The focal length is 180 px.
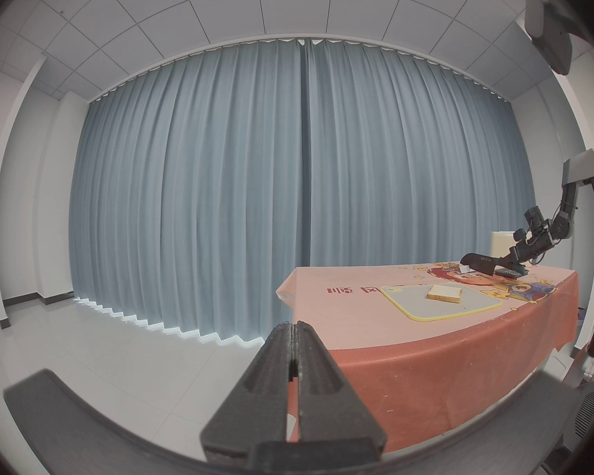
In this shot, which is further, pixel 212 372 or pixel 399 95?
pixel 399 95

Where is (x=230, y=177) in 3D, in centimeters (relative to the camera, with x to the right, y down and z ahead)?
(-50.3, -45.8, 128.0)

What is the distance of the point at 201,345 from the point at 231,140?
1.666 metres

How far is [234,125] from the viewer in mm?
1247

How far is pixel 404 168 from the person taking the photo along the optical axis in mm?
1262

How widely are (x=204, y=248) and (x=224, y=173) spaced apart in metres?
0.590

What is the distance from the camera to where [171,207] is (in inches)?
49.66

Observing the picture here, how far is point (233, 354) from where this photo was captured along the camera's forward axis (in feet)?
3.823

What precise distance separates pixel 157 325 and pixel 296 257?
147.0cm

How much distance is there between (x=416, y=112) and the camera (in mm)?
1250

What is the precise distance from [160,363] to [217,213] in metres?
1.181

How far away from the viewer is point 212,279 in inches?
51.73

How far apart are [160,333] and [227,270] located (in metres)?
0.919

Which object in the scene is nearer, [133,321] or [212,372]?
[212,372]

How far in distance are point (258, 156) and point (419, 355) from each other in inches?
54.84

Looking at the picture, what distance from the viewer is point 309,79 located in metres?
1.209

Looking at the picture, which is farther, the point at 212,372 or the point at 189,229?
the point at 189,229

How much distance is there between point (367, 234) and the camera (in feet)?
4.114

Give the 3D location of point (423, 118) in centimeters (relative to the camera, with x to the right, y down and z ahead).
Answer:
(117.0, -107.3, 125.0)

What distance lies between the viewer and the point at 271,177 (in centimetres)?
122.6

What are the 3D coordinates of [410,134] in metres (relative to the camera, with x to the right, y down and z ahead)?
(0.976, -0.866, 1.260)
